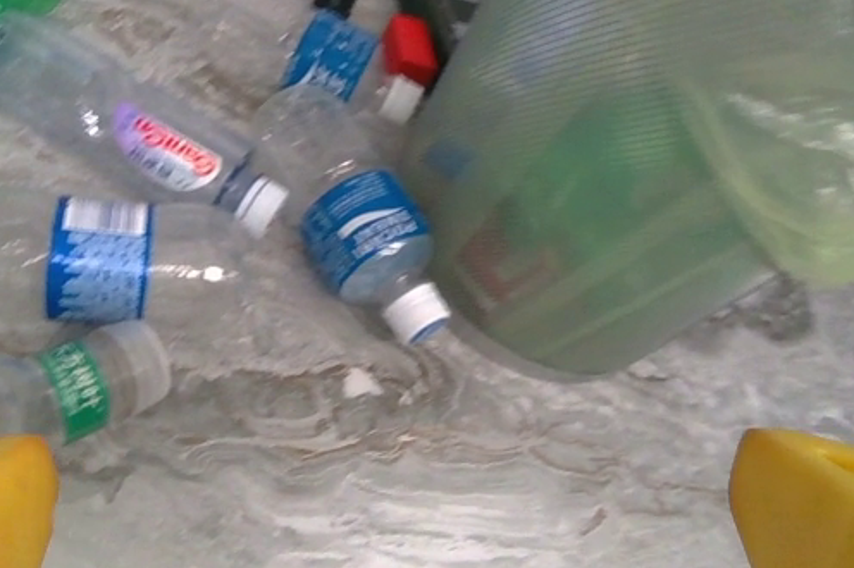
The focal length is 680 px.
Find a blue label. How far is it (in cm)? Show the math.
Pixel: (102, 241)
Edge pixels: (93, 320), (104, 202)
Size in pixels = √((104 - 93)² + (320 - 202)²) = 119 px
Actual size ≈ 5.3 cm
Distance = focal length × actual size / size in pixels = 680 × 5.3 / 119 = 30.3 cm
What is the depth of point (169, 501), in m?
0.292
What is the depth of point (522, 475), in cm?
36.7
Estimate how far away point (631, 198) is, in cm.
30.0
